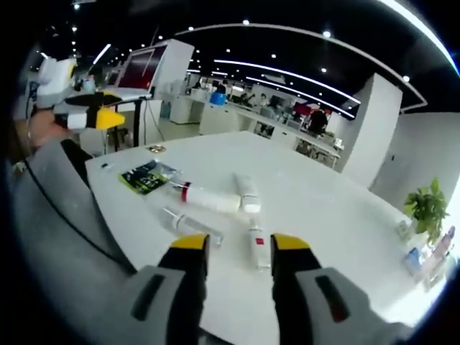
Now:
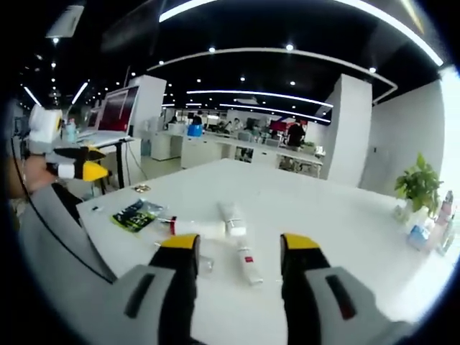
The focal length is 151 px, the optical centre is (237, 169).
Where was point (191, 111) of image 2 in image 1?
[216, 79]
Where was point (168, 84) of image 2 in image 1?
[196, 50]
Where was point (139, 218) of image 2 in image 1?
[149, 180]
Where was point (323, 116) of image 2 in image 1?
[349, 110]
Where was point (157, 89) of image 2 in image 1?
[184, 53]
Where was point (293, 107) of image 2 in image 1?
[320, 94]
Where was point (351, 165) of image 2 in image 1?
[366, 166]
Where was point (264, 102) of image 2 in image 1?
[291, 83]
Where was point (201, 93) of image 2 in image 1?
[229, 63]
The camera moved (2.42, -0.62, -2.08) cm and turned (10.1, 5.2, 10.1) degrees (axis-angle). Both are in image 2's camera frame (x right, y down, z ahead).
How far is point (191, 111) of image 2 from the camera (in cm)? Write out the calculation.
Match in image 1: (216, 79)
Lens distortion: too large to triangulate
Estimated depth ≈ 563.3 cm
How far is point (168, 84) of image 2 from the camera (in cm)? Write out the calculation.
Match in image 1: (196, 50)
Lens distortion: too large to triangulate
Estimated depth ≈ 482.7 cm
